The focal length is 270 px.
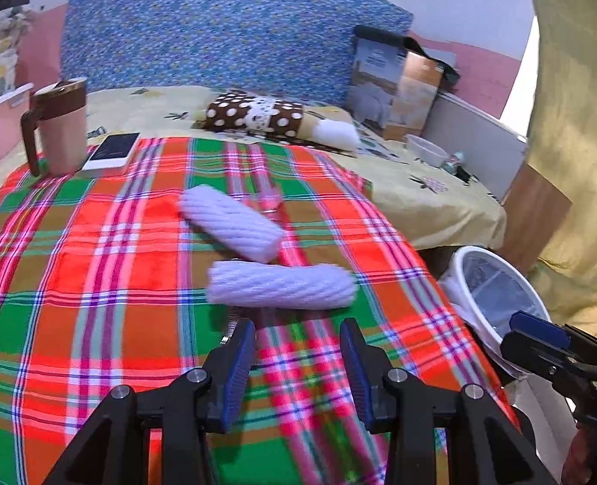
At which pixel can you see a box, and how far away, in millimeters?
(393, 88), 1042 millimeters

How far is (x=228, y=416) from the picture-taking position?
0.06 metres

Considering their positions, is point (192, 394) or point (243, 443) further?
point (243, 443)

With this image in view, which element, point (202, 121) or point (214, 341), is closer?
point (214, 341)

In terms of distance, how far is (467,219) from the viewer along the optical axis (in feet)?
2.64

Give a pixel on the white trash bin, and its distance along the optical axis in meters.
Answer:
[466, 256], 0.372 meters

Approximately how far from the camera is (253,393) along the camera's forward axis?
0.472 feet

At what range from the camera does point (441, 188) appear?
843mm

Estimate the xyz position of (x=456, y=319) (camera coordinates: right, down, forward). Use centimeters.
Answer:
(16.6, 7.9, 23.5)

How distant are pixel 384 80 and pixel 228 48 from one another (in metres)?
0.78

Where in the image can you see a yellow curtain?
(581, 126)

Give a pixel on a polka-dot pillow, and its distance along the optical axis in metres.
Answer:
(259, 116), 0.697 metres

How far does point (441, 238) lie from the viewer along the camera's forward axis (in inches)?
32.00

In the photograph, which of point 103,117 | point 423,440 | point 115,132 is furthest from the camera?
point 103,117

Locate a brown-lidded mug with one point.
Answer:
[59, 126]

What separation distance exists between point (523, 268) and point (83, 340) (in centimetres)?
133.1

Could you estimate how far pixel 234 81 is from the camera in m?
1.17

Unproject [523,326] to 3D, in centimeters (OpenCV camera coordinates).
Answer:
(17.6, 6.3, 14.3)

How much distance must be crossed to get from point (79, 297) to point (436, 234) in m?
0.90

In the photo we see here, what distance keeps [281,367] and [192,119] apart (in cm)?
84.0

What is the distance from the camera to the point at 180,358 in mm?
148

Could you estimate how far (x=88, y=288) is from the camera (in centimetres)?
16.0

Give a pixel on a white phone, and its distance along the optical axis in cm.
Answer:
(111, 154), 30.5 cm
